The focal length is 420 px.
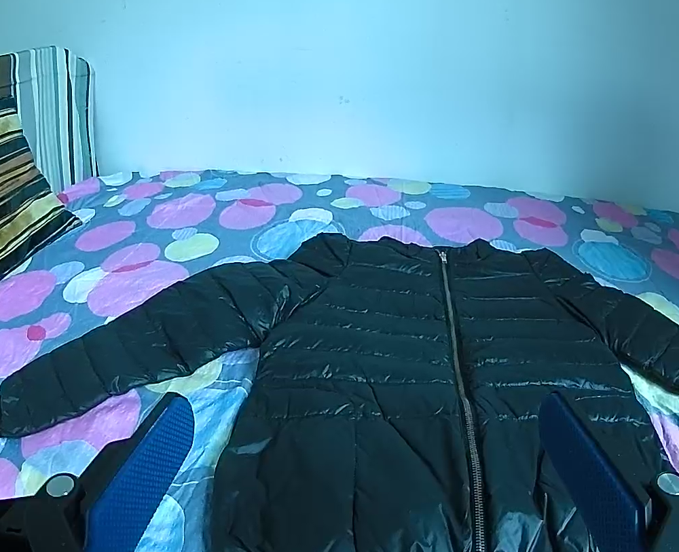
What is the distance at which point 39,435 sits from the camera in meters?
0.329

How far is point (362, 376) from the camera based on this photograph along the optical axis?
39.8cm

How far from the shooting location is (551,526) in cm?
23.6

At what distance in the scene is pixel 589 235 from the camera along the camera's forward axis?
29.47 inches

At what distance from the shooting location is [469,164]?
96.2cm

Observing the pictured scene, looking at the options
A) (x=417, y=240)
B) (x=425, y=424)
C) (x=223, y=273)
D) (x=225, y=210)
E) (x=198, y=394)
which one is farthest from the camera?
(x=225, y=210)

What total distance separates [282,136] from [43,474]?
91.0 centimetres

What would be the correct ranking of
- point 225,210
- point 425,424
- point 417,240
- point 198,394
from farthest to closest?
point 225,210
point 417,240
point 198,394
point 425,424

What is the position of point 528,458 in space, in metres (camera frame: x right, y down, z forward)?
(0.152, 0.150, 0.293)

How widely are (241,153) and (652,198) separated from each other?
1.121 m

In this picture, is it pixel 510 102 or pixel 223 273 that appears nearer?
pixel 223 273

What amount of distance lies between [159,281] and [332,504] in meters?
0.468

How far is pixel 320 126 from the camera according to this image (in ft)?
3.228

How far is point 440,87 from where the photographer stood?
0.886 meters

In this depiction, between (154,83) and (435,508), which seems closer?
(435,508)

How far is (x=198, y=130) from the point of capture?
1.035m

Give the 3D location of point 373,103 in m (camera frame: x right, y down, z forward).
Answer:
(0.076, -0.409, 0.934)

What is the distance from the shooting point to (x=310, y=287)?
54.2 cm

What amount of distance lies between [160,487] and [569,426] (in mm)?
101

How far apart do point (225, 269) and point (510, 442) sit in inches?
16.31

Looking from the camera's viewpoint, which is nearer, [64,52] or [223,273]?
[223,273]

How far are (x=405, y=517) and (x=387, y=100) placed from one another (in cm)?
88.9

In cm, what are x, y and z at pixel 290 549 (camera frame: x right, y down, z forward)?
(-3.6, 18.4, 23.8)
